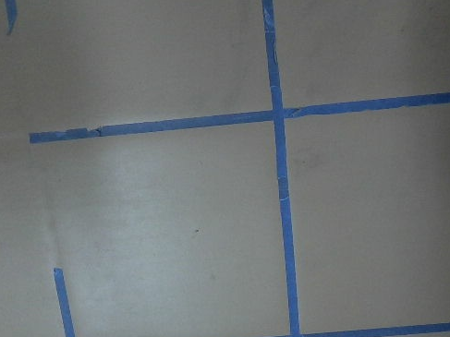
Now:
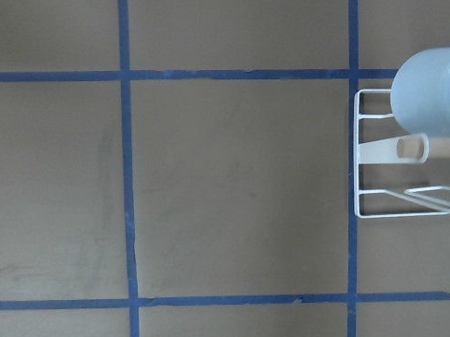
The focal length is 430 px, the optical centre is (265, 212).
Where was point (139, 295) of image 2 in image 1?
[284, 106]
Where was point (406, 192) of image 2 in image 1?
out of view
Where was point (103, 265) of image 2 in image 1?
[243, 73]
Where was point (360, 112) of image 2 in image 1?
out of view
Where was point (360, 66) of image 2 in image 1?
out of view
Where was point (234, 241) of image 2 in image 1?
[387, 33]
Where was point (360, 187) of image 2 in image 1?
out of view
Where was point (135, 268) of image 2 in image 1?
[278, 74]
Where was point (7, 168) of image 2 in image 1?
out of view
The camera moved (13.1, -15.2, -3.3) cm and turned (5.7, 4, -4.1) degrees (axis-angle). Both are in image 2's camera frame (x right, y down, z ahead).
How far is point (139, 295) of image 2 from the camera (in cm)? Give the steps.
Same point in image 1: (284, 106)
Lens distortion: small
Without the rotation = (284, 106) rotated by (-5.7, -4, 4.1) degrees = (260, 151)
Shift in y = 151 − 295 = -144 px
Pixels from centre = 151 − 212 = -61 px
Depth = (focal length × move down − pixels from centre × move ahead) ÷ shift = (430 × (-15.2) − (-61) × (-3.3)) ÷ (-144) = (-6536 − 201.3) ÷ (-144) = -6737.3 ÷ (-144) = 46.8 cm
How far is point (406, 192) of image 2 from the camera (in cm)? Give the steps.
Same point in image 1: out of view, so can't triangulate
Depth by eye ≈ 46.2 cm
